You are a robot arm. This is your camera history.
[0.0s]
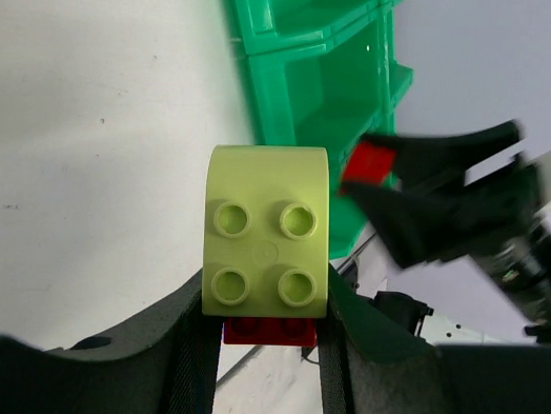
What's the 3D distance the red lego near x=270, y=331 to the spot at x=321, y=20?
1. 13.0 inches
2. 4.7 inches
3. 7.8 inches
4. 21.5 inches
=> 1
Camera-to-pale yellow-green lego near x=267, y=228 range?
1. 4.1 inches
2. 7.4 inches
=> 1
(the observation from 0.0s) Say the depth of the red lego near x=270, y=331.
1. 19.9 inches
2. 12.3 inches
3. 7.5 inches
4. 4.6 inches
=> 4
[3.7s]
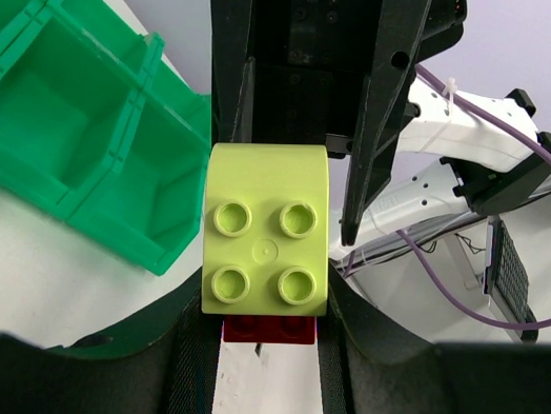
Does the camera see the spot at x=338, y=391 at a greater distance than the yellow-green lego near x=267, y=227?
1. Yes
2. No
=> 2
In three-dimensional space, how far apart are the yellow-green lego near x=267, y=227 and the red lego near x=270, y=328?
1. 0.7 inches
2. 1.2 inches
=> 2
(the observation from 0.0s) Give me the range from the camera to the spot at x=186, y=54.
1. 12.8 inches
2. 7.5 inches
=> 1
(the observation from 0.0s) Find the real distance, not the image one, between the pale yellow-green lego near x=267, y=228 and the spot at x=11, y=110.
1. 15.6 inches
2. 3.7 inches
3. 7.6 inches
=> 3
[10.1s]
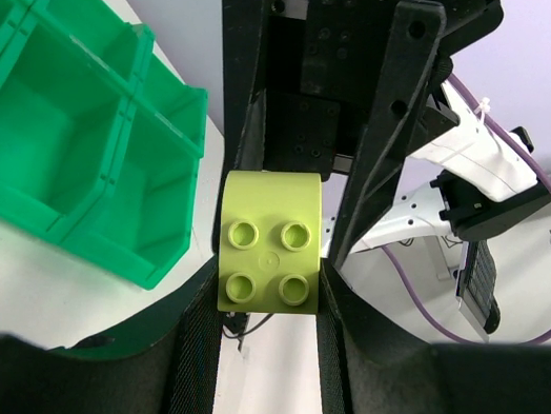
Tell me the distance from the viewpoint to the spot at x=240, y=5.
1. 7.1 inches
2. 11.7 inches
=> 1
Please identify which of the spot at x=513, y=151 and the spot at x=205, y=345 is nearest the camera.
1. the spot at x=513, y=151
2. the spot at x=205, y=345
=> 2
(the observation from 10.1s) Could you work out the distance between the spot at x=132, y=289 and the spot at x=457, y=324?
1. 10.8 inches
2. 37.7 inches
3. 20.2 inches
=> 2
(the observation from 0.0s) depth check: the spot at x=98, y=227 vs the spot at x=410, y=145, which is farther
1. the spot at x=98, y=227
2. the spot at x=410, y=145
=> 2
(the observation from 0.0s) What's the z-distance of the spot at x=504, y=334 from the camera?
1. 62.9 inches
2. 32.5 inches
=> 2
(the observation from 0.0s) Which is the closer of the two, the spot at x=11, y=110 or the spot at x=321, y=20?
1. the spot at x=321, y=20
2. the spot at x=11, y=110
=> 2
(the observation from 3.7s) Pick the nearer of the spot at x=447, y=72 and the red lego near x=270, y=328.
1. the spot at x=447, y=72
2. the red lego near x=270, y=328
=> 2
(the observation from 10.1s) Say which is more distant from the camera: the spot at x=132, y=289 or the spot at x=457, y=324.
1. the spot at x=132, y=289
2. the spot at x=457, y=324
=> 2
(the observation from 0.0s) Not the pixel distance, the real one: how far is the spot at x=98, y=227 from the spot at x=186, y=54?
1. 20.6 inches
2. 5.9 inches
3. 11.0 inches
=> 2
